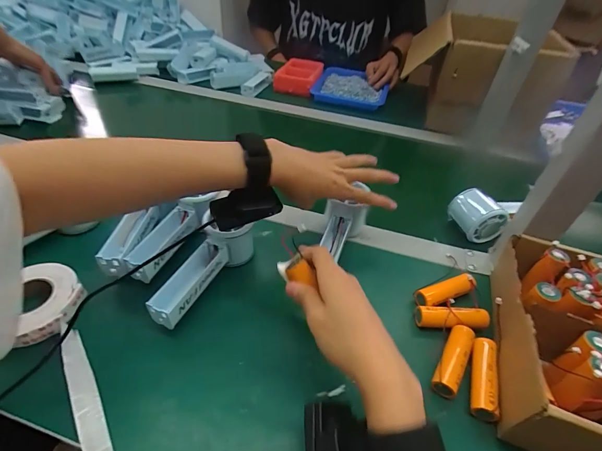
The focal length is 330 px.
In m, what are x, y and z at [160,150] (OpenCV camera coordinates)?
(-0.119, -0.064, 0.278)

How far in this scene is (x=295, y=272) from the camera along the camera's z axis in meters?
0.29

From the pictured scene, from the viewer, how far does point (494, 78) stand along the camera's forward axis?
0.60m

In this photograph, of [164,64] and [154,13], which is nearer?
[164,64]

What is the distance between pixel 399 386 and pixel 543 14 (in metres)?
0.59

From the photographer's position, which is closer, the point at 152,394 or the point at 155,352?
the point at 152,394

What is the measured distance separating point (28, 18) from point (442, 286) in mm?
1162

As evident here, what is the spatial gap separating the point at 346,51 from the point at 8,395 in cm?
104.3

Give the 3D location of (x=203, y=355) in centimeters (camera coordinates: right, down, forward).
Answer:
(-9.8, 13.1, 33.1)

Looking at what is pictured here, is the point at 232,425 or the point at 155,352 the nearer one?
the point at 232,425

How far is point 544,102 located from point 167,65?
2.680 feet

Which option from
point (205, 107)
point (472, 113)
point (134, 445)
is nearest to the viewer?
point (134, 445)

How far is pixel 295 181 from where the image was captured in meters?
0.34

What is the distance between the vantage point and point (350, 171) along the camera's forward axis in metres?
0.38

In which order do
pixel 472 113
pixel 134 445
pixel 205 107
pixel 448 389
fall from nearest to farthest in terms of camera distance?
pixel 134 445
pixel 448 389
pixel 472 113
pixel 205 107

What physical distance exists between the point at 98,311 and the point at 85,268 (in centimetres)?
8.0

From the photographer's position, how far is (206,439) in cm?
27.3

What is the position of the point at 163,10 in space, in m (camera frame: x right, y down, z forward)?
(-0.355, -0.554, 0.847)

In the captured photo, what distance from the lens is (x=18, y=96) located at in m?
0.61

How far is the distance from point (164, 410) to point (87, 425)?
58 millimetres

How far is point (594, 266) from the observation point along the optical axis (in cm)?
33.3

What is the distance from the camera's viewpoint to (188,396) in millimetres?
299

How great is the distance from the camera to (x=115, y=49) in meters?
0.83
